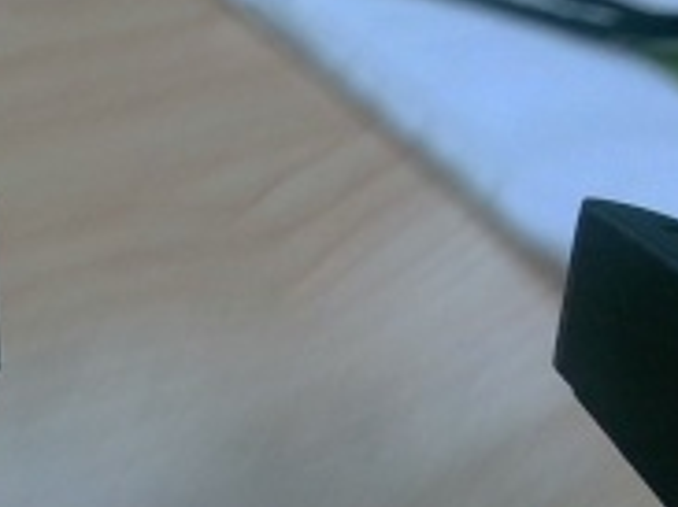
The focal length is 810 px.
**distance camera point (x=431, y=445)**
0.156 metres

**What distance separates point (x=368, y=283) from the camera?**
0.180 metres

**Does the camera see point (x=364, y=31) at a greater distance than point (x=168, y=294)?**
yes

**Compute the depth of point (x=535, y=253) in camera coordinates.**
0.192 metres

